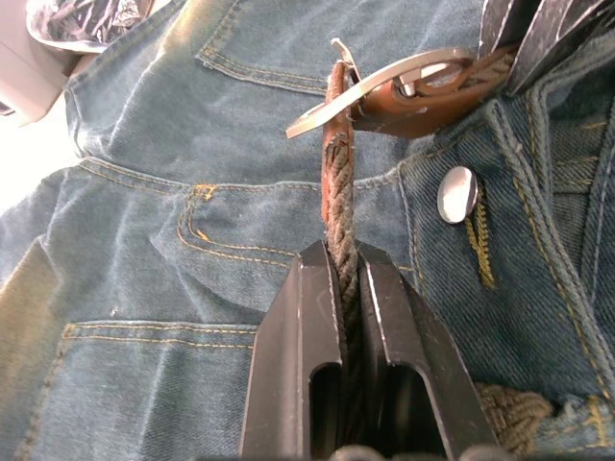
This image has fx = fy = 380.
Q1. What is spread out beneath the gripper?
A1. A pair of blue denim jeans is spread out beneath the gripper.

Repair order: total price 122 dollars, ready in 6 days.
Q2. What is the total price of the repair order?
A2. The total price of the repair order is 122 dollars.

Q3. Check if the surface at (91, 252) is closer to camera than the metal button at (455, 192).
A3. No

Q4. Which is further into the scene, the surface at (301, 218) or the surface at (584, 422)?
A4. The surface at (301, 218) lies farther out.

Q5. distance from camera to the surface at (414, 347)?
A5. Somewhere near 61 mm.

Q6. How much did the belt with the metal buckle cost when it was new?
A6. I can't tell from the photo what the belt cost.

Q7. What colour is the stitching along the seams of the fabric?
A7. Yellowish orange

